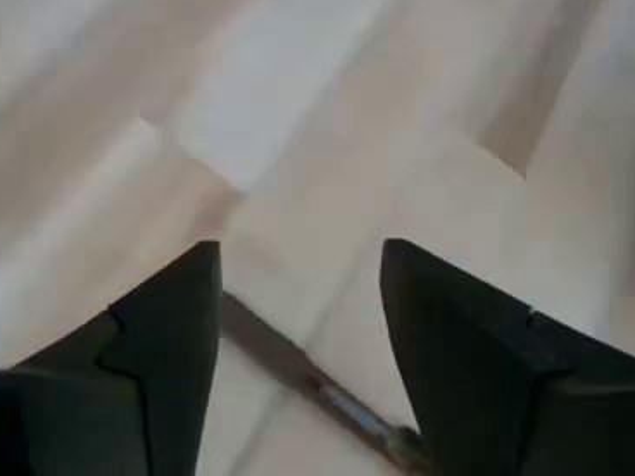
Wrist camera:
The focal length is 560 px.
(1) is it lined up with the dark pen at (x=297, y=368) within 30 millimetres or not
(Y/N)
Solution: N.
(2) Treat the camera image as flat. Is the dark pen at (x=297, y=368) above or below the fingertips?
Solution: Below.
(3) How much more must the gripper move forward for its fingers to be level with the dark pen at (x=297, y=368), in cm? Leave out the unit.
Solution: 4.3
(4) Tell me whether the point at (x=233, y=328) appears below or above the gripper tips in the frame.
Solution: Below.
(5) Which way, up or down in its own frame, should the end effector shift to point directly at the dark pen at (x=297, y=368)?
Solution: down
